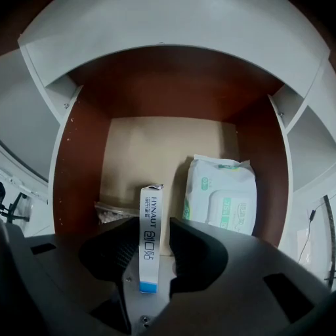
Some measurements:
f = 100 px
Please report the distance between the lens and the slim white box at <150, 244>. Use centimetres. Round it.
=> About 8 centimetres.
What's the depth to the open drawer at <77, 177>? Use centimetres. Round it.
=> About 11 centimetres.
Depth of point <90, 134> from the viewer? Use centimetres. Round it.
=> About 13 centimetres.
how far away is the slim white box at <150, 244> from the open drawer at <77, 177>
Use centimetres. Round it.
=> About 13 centimetres.
Is point <168, 251> further away from the camera than point <231, 184>?
=> Yes.
How much more depth does point <136, 214> have than point <145, 228>? Use centimetres. Round it.
=> About 7 centimetres.
What is the depth value of point <113, 173>? Use centimetres. Round it.
=> About 17 centimetres.
Please tell me the depth of point <212, 135> as seen from the camera. Use centimetres. Round it.
=> About 19 centimetres.
